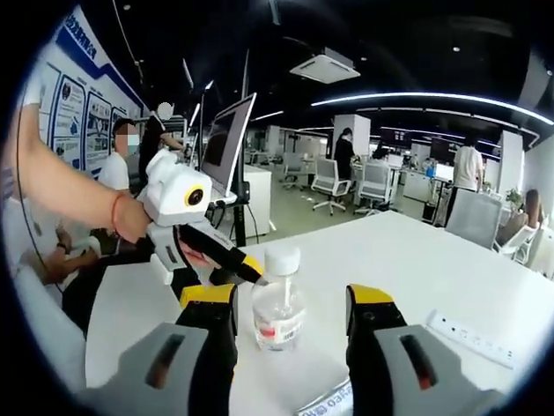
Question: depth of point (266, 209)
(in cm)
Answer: 201.2 cm

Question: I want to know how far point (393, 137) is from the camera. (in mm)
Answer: 2753 mm

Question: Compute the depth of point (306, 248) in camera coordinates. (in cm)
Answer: 49.7 cm

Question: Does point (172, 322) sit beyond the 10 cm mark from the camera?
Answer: yes

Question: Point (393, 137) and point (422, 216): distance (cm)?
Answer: 168.5 cm

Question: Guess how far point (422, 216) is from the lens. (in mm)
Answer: 2899 mm

